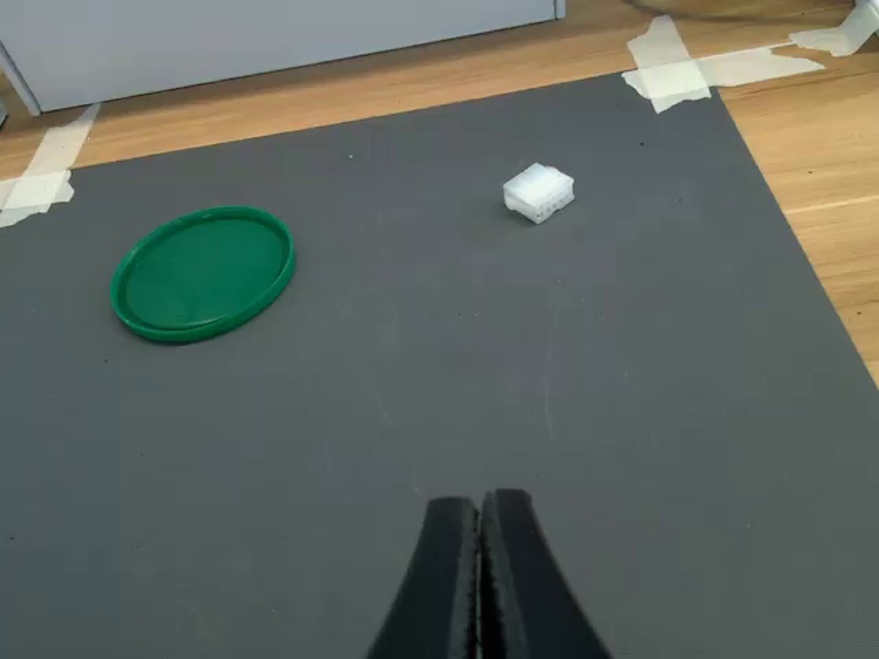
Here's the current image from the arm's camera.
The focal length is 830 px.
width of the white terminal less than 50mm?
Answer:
Yes
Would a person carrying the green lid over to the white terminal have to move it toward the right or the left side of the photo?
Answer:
Right
